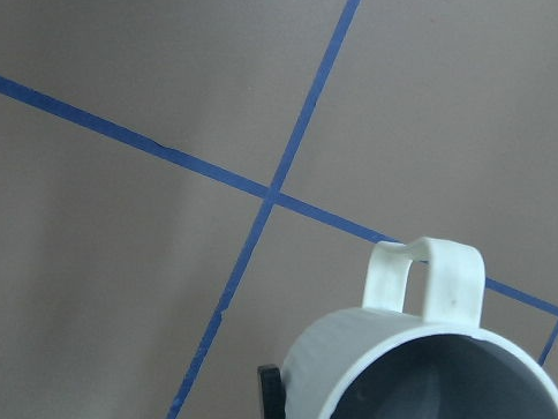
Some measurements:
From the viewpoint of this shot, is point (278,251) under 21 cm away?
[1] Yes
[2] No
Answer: [2]
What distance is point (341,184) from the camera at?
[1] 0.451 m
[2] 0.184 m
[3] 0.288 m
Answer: [1]
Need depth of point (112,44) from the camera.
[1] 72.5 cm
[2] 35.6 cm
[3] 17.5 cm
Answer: [2]
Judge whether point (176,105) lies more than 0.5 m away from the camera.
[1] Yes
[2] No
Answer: [2]
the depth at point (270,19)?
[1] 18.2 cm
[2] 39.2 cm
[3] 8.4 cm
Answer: [2]
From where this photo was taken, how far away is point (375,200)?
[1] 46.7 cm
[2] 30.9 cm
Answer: [1]
